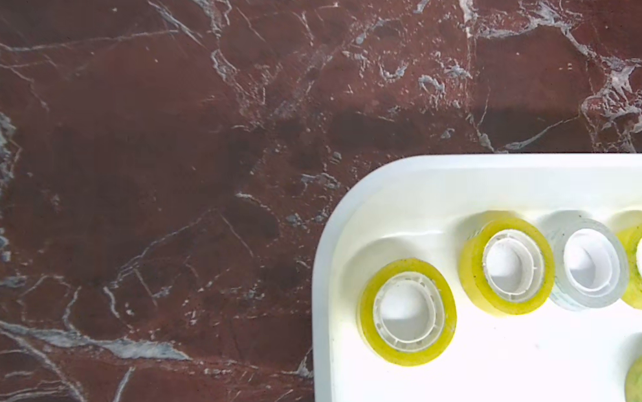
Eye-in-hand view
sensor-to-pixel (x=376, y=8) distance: 27.1 centimetres
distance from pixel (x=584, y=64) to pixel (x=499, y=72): 6.6 centimetres
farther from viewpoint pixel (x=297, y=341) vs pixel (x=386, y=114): pixel (x=386, y=114)
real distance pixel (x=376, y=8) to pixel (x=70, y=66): 16.5 centimetres
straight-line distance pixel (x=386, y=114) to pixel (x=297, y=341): 12.7 centimetres
